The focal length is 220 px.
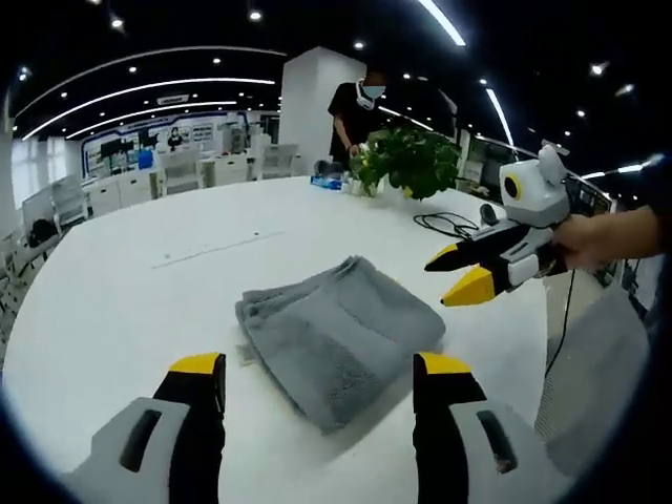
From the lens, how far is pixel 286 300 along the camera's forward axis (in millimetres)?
246

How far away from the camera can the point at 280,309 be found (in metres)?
0.238

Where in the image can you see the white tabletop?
[137,284]

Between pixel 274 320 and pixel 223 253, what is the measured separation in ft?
0.773

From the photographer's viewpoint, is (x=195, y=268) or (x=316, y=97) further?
(x=316, y=97)

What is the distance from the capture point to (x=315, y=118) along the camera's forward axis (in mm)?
2833

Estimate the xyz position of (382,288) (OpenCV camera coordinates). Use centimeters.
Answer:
(6.3, 4.0, 26.5)

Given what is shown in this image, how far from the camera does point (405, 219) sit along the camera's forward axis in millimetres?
669

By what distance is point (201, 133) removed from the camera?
438.0 centimetres

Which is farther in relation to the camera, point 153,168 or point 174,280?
point 153,168

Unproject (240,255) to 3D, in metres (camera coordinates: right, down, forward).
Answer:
(-0.167, 0.000, 0.389)

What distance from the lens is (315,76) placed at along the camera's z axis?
2.617 m

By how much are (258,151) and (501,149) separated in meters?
5.943

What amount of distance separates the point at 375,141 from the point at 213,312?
75.8cm

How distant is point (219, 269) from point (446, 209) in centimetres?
91.3

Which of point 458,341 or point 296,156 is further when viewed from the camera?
point 296,156

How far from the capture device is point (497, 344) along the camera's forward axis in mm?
237

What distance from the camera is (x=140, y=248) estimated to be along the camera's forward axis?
371 millimetres
